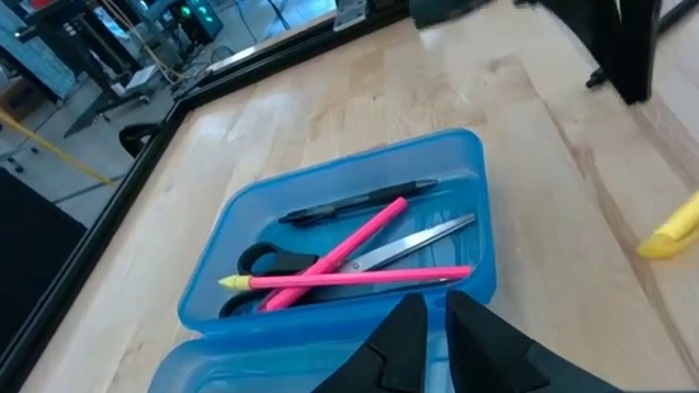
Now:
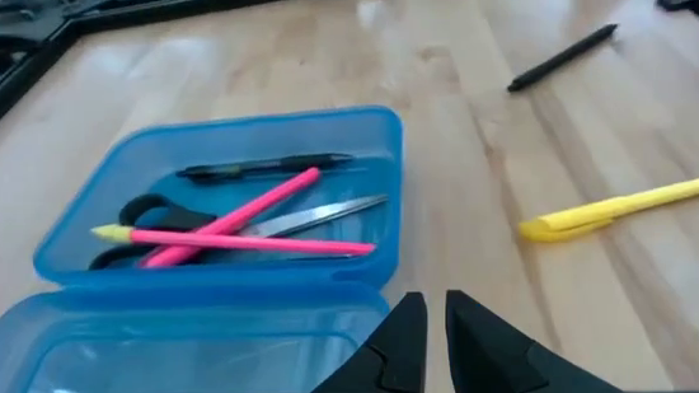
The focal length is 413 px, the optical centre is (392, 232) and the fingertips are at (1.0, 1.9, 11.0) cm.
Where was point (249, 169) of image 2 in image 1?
[342, 207]
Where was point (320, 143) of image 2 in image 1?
[404, 172]
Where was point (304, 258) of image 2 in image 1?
[403, 288]
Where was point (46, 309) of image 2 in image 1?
[192, 355]
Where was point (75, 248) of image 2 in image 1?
[208, 298]
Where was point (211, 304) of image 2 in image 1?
[324, 339]
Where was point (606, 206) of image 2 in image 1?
out of view
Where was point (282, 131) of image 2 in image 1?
[366, 167]
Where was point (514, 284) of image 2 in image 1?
[630, 294]
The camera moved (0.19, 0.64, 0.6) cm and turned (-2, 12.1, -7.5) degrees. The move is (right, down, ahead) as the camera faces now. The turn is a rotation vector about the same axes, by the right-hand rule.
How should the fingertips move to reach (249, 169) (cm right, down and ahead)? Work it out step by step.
In image 1: (342, 207)
Lens distortion: small
Without the rotation = (342, 207) rotated by (2, -12.1, 7.5) degrees = (255, 178)
Disparity in y = 178 − 169 = 9 px, too small to triangulate
Estimated depth ≈ 31.3 cm
Right of the camera = (x − centre x) × depth ÷ focal length = (249 − 392) × 31.3 ÷ 413 = -10.8 cm
Down from the camera = (y − centre y) × depth ÷ focal length = (169 − 232) × 31.3 ÷ 413 = -4.8 cm
Offset = (right, down, depth) − fingertips = (-10.8, -4.8, 31.3) − (1.0, 1.9, 11.0) = (-11.8, -6.7, 20.3) cm
Is that point where the fingertips would close? no
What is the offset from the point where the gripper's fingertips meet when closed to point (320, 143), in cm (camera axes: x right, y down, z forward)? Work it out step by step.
In image 1: (404, 172)
Lens distortion: small
Without the rotation = (404, 172) rotated by (2, -12.1, 7.5) degrees = (325, 153)
Disparity in y = 153 − 143 = 10 px
Pixels from centre = 153 − 232 = -79 px
Depth = (focal length × move down − pixels from centre × move ahead) ÷ disparity = (413 × 0.64 − (-79) × 0.6) ÷ 10 = (264.32 − (-47.4)) ÷ 10 = 311.72 ÷ 10 = 31.2 cm
Right of the camera = (x − centre x) × depth ÷ focal length = (320 − 392) × 31.2 ÷ 413 = -5.4 cm
Down from the camera = (y − centre y) × depth ÷ focal length = (143 − 232) × 31.2 ÷ 413 = -6.7 cm
Offset = (right, down, depth) − fingertips = (-5.4, -6.7, 31.2) − (1.0, 1.9, 11.0) = (-6.4, -8.6, 20.2) cm
Is that point where the fingertips would close? no
